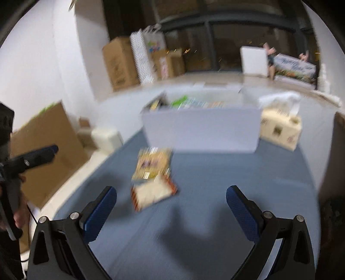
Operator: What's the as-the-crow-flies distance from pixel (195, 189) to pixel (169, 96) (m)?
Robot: 0.351 m.
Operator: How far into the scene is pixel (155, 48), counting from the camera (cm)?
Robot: 76.2 cm.
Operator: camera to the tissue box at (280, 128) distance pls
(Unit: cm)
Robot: 25.3 cm.
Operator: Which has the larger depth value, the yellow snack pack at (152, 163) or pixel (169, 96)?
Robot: Pixel (169, 96).
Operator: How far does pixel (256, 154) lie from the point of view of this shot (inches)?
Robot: 10.8 in.
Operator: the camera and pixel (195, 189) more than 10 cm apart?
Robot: Yes.
